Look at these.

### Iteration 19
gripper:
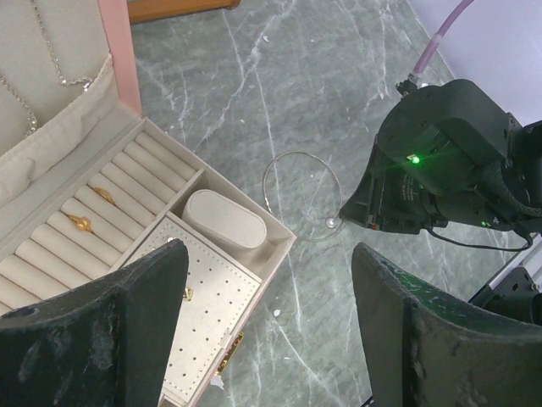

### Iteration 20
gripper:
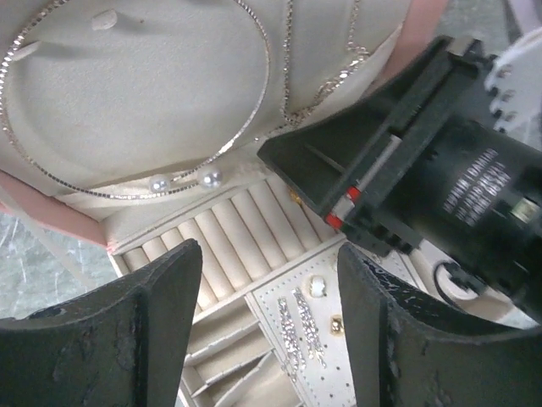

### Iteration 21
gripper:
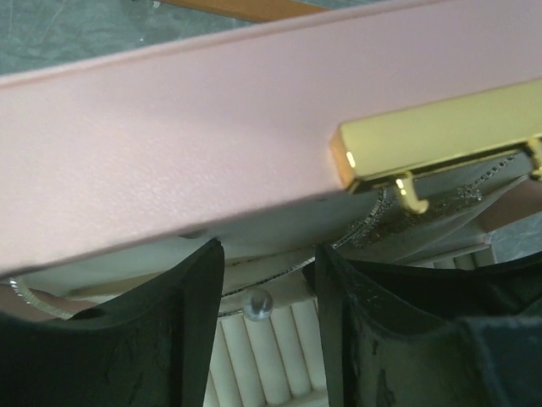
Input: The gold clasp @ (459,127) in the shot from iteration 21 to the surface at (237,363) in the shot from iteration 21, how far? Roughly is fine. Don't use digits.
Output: one hundred seventy-eight millimetres
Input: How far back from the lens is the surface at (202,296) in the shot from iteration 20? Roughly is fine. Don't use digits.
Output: two hundred forty-seven millimetres

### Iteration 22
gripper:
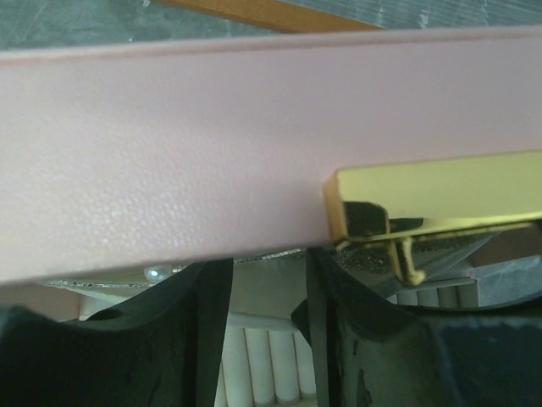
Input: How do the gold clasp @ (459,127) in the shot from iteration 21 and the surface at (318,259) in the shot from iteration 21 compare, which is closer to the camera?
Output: the gold clasp @ (459,127) in the shot from iteration 21
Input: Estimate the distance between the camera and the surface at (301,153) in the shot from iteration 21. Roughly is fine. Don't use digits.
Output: one hundred one millimetres
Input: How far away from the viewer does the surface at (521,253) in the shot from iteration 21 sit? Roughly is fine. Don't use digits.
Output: three hundred two millimetres
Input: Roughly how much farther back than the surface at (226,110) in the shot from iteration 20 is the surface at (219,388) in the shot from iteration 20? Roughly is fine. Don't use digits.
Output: thirty-three millimetres
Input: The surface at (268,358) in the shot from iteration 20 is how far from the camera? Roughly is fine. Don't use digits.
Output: two hundred thirty-five millimetres
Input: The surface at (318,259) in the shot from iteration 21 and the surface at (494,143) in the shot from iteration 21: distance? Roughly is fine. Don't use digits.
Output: seventy-two millimetres
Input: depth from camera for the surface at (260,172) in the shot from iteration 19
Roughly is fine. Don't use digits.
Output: four hundred thirty-three millimetres
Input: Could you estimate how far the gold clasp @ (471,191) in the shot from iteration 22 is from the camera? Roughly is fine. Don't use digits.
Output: seventy-two millimetres
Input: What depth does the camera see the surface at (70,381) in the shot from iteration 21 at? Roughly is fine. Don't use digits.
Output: fifty-one millimetres
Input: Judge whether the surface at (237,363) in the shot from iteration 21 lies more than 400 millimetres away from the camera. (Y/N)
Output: N
